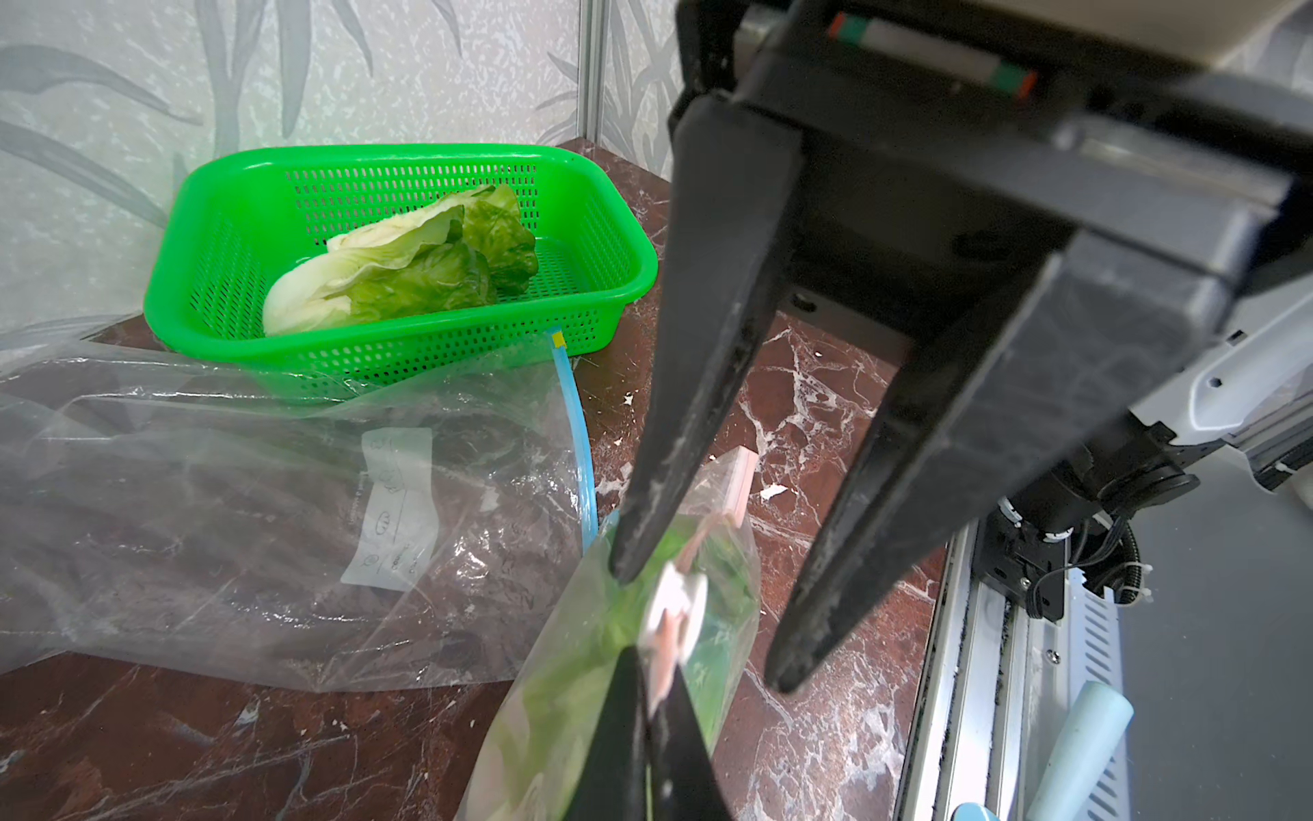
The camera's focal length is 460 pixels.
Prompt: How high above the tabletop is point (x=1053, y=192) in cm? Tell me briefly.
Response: Relative to the tabletop, the height of point (x=1053, y=192) is 32.0 cm.

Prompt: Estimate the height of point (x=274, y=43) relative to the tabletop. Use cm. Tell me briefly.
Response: Point (x=274, y=43) is 15.9 cm above the tabletop.

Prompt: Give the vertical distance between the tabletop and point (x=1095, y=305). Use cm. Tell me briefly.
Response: Point (x=1095, y=305) is 31.3 cm above the tabletop.

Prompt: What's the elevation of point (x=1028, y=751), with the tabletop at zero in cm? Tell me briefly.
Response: Point (x=1028, y=751) is 0.0 cm above the tabletop.

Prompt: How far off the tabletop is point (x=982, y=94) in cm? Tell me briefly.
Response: Relative to the tabletop, the height of point (x=982, y=94) is 32.5 cm.

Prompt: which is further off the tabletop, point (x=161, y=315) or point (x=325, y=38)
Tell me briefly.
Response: Of point (x=161, y=315) and point (x=325, y=38), point (x=325, y=38) is higher.

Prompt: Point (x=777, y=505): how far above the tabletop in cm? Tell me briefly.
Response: Relative to the tabletop, the height of point (x=777, y=505) is 0.0 cm.

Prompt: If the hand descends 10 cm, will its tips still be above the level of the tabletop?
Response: yes

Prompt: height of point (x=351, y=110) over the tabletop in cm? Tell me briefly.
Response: Point (x=351, y=110) is 9.5 cm above the tabletop.

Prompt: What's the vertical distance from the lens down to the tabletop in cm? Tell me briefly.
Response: The lens's height over the tabletop is 34.0 cm.

